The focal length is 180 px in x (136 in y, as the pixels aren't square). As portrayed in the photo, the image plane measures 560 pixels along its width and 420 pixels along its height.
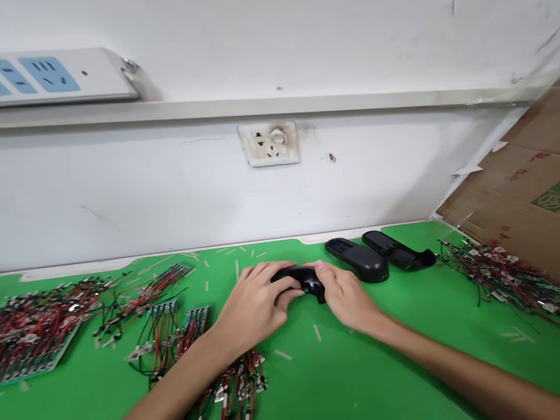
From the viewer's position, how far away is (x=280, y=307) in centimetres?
25.4

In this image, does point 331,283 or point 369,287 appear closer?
point 331,283

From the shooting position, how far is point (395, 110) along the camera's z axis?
0.27m

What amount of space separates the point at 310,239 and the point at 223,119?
33.7 cm

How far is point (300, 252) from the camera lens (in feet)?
1.28

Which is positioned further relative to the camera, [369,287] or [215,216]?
[215,216]

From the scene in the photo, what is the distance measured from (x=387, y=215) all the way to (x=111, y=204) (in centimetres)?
58.0

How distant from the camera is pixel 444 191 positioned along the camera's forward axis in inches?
15.51

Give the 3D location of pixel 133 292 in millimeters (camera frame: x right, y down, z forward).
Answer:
(-251, 190, 360)

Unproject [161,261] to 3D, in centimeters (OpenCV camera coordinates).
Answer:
(-24.2, 14.2, 42.0)

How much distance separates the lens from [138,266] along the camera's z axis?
415mm

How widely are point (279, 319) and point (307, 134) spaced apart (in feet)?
1.16

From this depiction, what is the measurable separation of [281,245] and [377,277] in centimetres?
20.7

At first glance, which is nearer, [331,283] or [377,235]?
[331,283]

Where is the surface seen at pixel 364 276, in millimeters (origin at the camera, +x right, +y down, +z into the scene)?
(148, 155, 307)

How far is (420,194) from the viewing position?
399mm

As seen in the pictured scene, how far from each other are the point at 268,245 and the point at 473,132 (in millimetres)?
500

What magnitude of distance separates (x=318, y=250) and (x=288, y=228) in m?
0.10

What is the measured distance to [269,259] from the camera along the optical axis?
1.269ft

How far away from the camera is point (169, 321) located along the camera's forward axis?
29.7 cm

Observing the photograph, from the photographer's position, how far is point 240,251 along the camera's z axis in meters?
0.42
